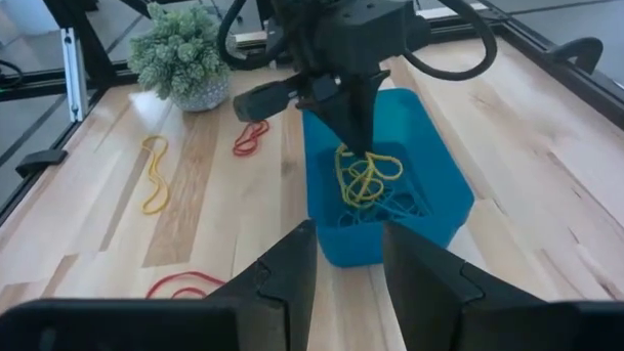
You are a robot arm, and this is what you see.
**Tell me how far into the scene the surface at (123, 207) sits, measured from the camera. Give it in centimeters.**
Approximately 38 cm.

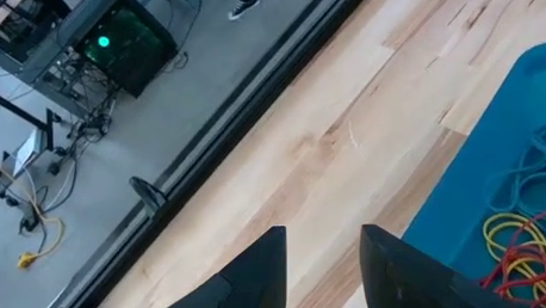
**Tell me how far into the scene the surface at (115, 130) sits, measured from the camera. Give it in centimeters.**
Approximately 266 cm.

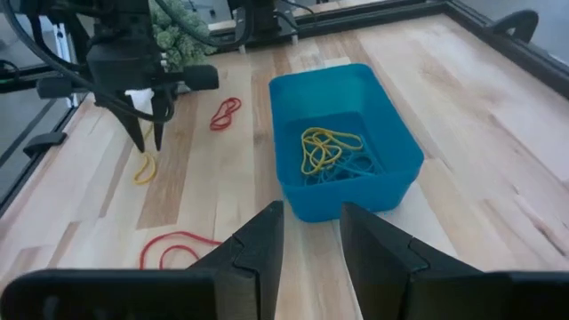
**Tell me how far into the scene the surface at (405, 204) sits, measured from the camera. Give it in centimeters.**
Approximately 29 cm.

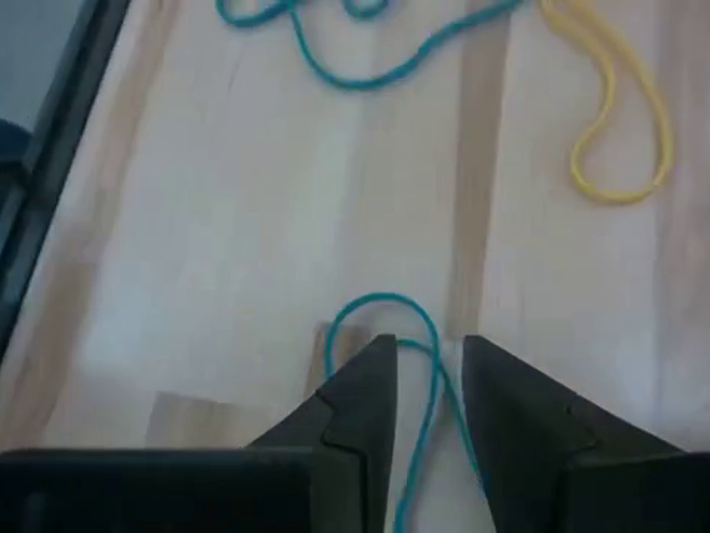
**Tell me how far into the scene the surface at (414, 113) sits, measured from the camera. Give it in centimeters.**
Approximately 15 cm.

